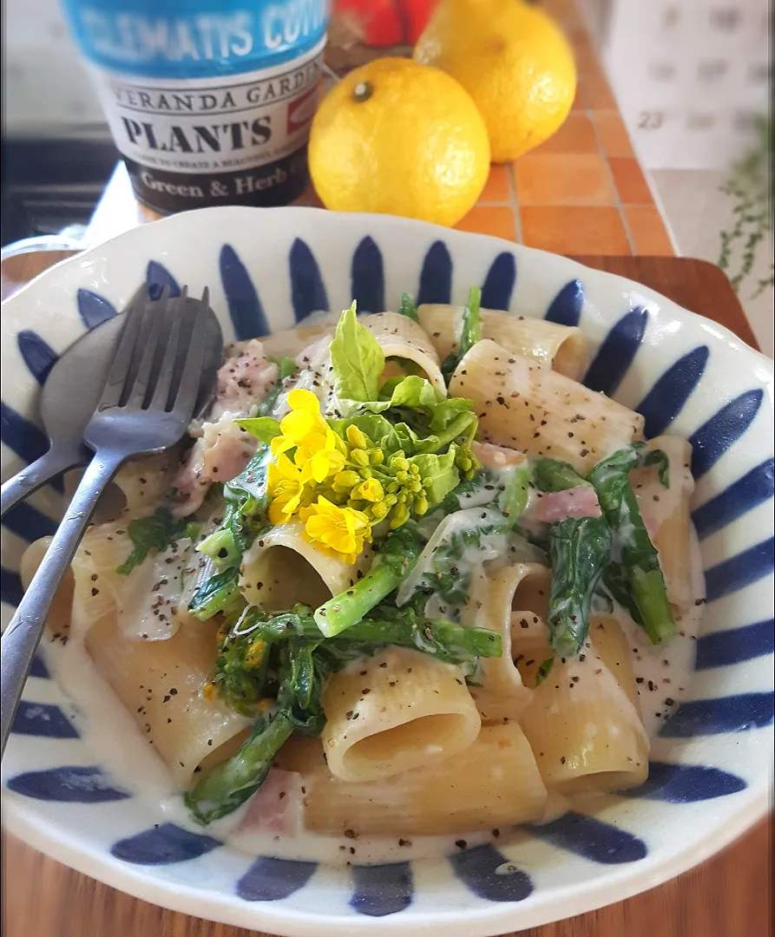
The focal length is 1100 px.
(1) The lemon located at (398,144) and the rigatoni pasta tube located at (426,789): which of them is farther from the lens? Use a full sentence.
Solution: Ranking the lemon located at (398,144) and the rigatoni pasta tube located at (426,789) by depth, the farther comes out as the lemon.
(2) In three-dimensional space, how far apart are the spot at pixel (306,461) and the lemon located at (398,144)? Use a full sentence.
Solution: From the spot at pixel (306,461) to the lemon located at (398,144) it is 5.7 inches.
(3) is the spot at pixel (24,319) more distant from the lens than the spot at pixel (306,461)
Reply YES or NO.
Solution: YES
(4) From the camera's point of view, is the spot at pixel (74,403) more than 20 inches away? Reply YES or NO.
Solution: NO
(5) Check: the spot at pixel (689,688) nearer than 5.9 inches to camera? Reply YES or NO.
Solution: NO
